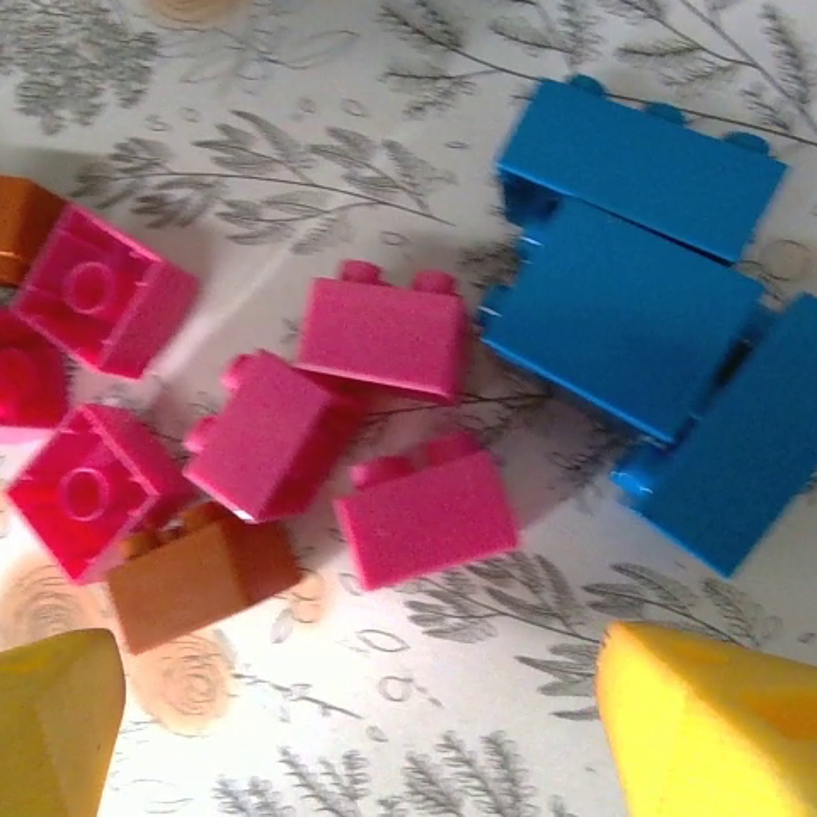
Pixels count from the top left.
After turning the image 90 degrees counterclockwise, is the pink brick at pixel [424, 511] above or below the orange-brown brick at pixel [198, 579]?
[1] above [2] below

[1] above

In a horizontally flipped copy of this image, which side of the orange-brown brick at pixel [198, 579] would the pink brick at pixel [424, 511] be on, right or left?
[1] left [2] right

[1] left

